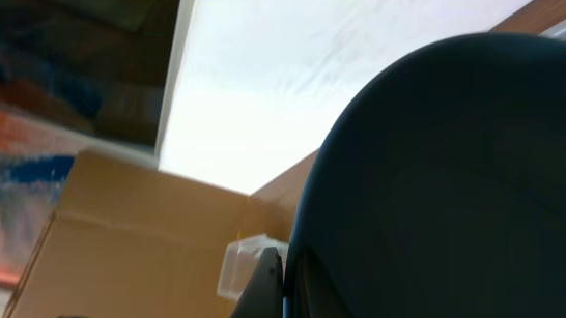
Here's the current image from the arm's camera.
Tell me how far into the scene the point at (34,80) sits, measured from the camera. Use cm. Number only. 116
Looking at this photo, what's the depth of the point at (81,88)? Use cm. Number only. 121
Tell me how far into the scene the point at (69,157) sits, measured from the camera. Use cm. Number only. 114
